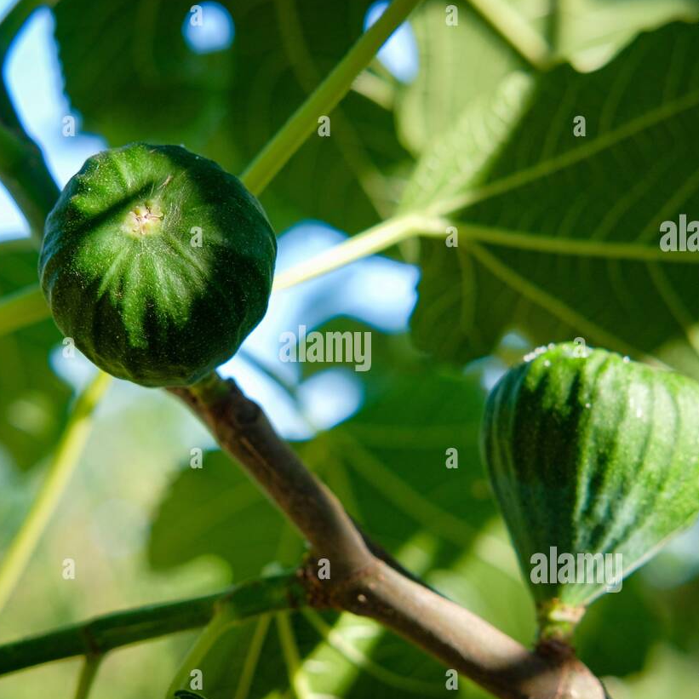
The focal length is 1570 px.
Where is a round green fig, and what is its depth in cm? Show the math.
Position in the image: (594, 467)
Edges: (550, 633), (623, 359)
Size in pixels = sqrt((623 - 550)^2 + (633 - 359)^2) = 284 px
Actual size ≈ 4.7 cm
Distance from the camera = focal length * actual size / size in pixels = 1570 * 4.7 / 284 = 26.0 cm
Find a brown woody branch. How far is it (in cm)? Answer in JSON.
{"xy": [390, 581], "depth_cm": 25.8}
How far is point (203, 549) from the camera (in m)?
0.374
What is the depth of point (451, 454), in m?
0.350
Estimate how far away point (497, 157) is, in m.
0.307
